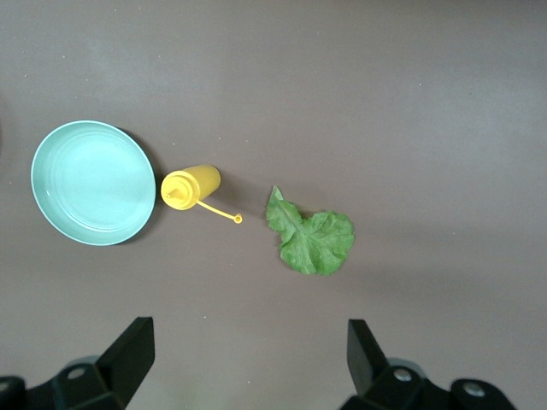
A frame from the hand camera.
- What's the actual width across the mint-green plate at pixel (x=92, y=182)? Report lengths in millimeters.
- 199 mm
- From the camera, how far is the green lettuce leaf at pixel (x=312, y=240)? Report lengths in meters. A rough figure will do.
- 0.54 m
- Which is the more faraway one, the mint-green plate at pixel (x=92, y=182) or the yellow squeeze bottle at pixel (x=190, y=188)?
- The mint-green plate
